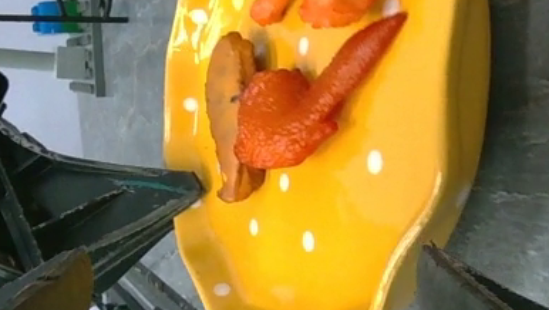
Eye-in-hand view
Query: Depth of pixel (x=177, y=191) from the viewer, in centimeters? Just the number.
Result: 29.1
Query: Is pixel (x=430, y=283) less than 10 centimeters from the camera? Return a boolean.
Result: false
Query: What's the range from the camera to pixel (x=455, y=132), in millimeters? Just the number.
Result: 150
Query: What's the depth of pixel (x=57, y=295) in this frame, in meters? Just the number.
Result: 0.122
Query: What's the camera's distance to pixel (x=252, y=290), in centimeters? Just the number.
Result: 25.8
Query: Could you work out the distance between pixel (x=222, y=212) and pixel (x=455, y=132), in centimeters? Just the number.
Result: 15.3
